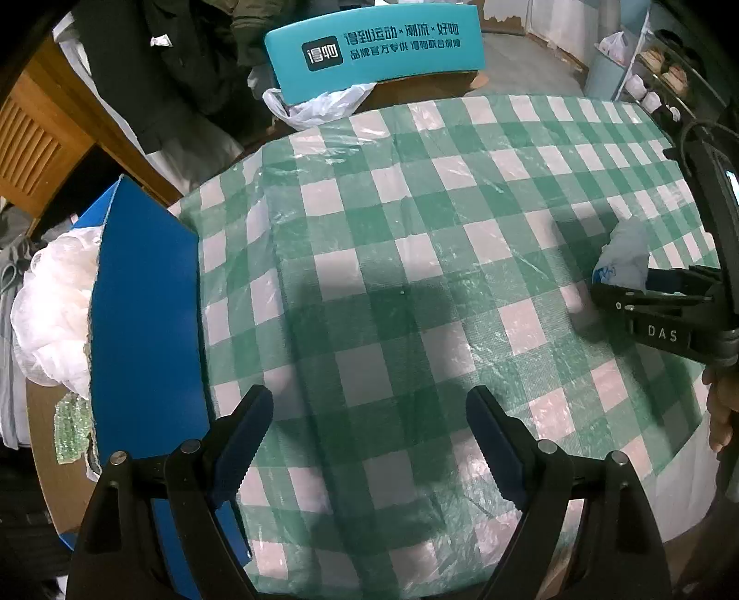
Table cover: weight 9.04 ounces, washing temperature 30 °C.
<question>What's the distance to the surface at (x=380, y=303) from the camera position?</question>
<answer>~18.7 cm.</answer>
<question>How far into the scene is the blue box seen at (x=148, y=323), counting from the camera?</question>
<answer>~15.0 cm.</answer>
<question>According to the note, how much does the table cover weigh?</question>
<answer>The table cover weighs 9.04 ounces.</answer>
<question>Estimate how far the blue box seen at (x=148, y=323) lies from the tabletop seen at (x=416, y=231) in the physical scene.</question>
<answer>~20.4 cm.</answer>
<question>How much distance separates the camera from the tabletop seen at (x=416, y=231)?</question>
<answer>~20.3 cm.</answer>
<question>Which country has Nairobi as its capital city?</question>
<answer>Nairobi is the capital of Kenya.</answer>
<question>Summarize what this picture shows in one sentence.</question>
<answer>A table with a green and white checked cover is seen from above, with black gripper jaws in the foreground, blue boxes around the table, and a hand holding another black device on the right.</answer>
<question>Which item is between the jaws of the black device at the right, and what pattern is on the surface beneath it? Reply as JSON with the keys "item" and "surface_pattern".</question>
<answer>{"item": "whitish wrapped item", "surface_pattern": "green and white checks"}</answer>
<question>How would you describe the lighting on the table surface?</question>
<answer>The lighting is fairly dim, with soft shadows and some glare on the shiny cover.</answer>
